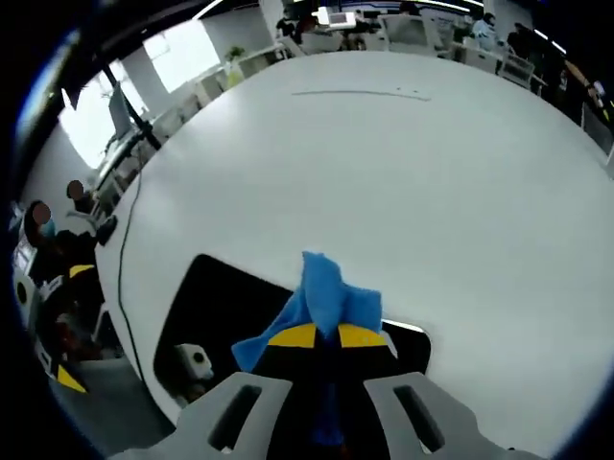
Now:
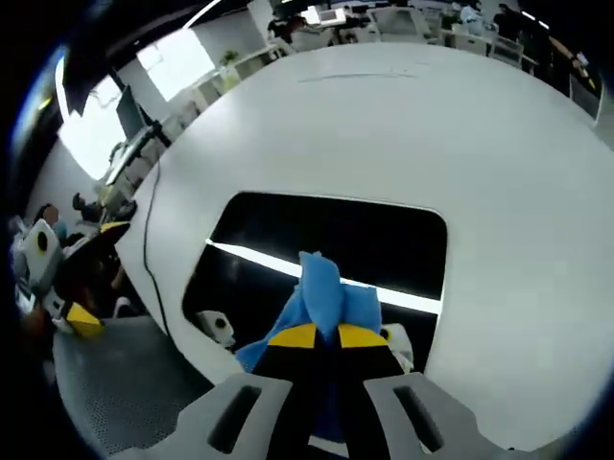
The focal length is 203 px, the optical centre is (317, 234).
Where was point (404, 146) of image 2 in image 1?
[410, 215]
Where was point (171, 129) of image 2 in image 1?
[168, 124]
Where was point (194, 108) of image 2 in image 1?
[195, 102]
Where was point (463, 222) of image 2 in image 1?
[460, 337]
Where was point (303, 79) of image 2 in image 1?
[301, 90]
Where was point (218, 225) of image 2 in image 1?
[185, 288]
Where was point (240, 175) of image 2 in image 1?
[211, 223]
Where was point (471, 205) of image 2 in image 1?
[475, 312]
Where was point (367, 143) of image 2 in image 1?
[364, 204]
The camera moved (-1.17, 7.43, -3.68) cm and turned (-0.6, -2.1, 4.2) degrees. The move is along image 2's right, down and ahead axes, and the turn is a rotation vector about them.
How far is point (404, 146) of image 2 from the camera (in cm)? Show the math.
In image 1: (410, 215)
Lens distortion: too large to triangulate
Depth ~ 19.6 cm
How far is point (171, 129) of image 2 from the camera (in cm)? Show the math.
In image 1: (168, 124)
Lens distortion: too large to triangulate
Depth ~ 277.0 cm
